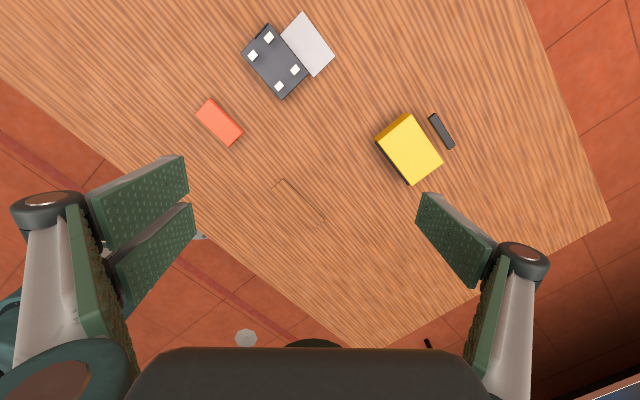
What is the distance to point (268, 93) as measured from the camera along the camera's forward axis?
594 millimetres

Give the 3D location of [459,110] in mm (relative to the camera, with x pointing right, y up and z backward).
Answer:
(360, 231, -626)

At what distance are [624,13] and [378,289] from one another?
6.133 ft

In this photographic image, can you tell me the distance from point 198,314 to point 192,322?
0.113 m

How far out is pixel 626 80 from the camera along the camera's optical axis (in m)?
1.359

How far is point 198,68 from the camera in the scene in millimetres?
566

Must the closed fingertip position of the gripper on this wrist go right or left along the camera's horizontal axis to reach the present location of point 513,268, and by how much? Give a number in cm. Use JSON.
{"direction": "right", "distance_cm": 9.5}

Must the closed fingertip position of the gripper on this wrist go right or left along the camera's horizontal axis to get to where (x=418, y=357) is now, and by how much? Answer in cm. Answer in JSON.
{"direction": "right", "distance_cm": 1.8}

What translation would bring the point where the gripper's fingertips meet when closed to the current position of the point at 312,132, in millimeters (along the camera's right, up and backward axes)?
(-11, 179, -460)

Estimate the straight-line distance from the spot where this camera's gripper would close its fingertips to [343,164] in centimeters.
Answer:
51.5

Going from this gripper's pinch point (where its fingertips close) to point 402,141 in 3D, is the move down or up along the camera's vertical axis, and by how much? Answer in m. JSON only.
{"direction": "up", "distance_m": 0.148}

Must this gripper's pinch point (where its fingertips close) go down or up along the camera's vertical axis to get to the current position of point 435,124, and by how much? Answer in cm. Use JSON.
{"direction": "up", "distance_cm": 18.0}

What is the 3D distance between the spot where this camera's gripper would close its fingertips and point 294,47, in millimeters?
515

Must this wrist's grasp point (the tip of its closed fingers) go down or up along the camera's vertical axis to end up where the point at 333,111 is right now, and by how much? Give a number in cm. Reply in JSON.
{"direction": "up", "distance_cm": 22.7}

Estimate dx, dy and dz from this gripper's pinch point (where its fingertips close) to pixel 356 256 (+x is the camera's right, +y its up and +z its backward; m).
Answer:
(0.131, -0.186, -0.633)

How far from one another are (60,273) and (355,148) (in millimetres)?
638

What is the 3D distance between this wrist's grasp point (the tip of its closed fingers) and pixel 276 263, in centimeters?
68.1

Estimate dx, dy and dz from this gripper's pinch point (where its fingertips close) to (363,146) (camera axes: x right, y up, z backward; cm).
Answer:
(12.7, 14.7, -48.0)

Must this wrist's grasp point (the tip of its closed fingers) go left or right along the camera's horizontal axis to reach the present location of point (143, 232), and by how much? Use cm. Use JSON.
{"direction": "left", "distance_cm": 9.0}

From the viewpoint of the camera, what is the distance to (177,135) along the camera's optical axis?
2.057ft
